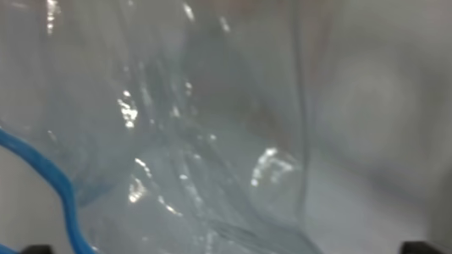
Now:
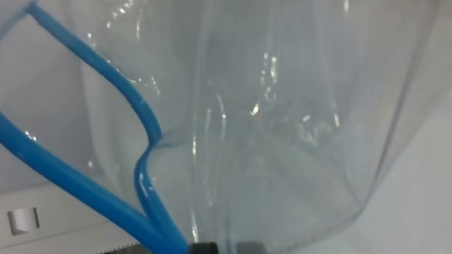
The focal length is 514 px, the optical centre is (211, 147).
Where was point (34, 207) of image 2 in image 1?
out of view
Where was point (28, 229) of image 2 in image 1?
out of view
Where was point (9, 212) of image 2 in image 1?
out of view
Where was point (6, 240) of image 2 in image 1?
out of view
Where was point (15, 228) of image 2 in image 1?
out of view
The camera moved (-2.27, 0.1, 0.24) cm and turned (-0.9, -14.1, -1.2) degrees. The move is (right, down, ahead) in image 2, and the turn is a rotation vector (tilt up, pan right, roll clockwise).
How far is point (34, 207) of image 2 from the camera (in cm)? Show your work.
Match in image 1: out of view, so can't triangulate
Depth ≈ 108.8 cm
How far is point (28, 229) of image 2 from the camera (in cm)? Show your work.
Match in image 1: out of view, so can't triangulate
Depth ≈ 112.4 cm
